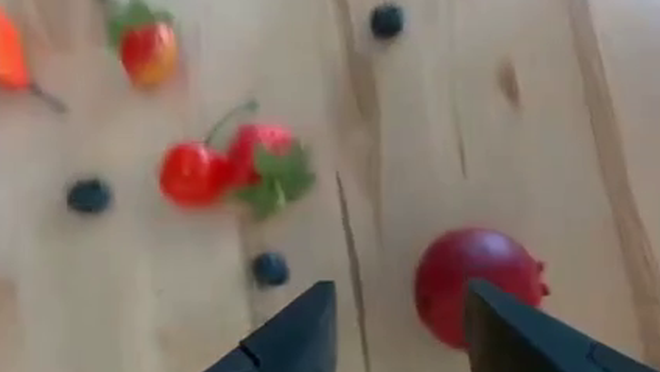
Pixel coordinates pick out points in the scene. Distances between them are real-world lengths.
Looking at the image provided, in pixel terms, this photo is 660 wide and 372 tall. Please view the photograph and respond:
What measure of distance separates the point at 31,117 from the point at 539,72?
22.1 cm

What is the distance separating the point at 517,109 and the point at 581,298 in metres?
0.088

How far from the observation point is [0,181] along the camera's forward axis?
8.35 inches

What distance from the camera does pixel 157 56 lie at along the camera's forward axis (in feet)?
0.699

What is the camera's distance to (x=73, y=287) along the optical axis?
7.99 inches

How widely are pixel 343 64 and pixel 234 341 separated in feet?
0.416

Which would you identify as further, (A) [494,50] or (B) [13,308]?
(A) [494,50]

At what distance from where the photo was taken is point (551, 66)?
0.232m

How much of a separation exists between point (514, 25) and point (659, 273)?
13.0 cm

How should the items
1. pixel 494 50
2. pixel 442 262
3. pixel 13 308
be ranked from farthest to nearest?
pixel 494 50, pixel 13 308, pixel 442 262

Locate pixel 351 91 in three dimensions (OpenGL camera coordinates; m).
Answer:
(0.010, 0.041, -0.226)

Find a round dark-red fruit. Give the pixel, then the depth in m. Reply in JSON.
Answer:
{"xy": [459, 266], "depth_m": 0.176}

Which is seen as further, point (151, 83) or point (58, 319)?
point (151, 83)

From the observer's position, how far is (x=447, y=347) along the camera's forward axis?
7.94 inches

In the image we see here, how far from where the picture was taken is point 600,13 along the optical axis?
0.239 m

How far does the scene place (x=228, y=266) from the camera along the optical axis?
8.14 inches

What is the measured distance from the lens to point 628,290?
209 millimetres

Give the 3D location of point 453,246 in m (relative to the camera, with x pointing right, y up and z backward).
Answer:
(0.045, -0.022, -0.182)
